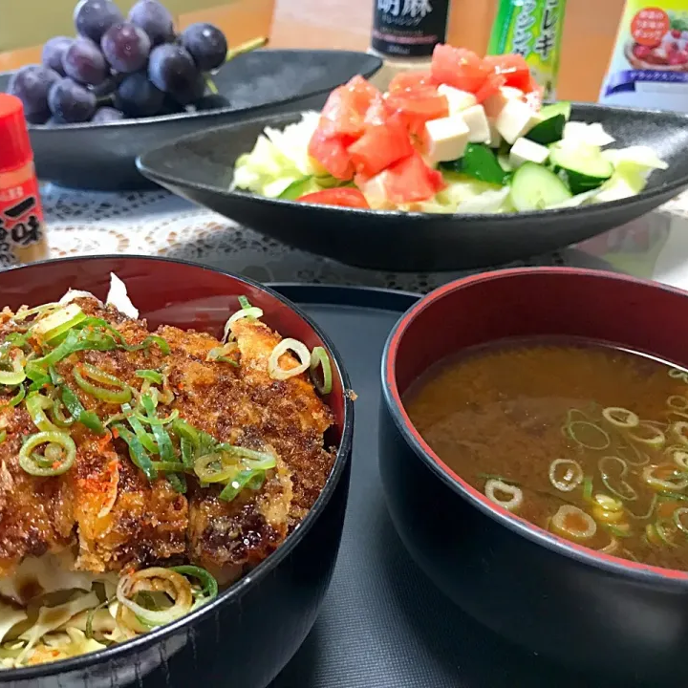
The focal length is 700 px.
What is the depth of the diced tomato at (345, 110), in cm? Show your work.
Endpoints: (360, 75), (330, 137)
Physical size ≈ 3.4 cm
Size in the image = √((360 − 330)² + (137 − 75)²) = 69 px
Distance = focal length × physical size / size in the image = 700 × 3.4 / 69 = 34.5 cm
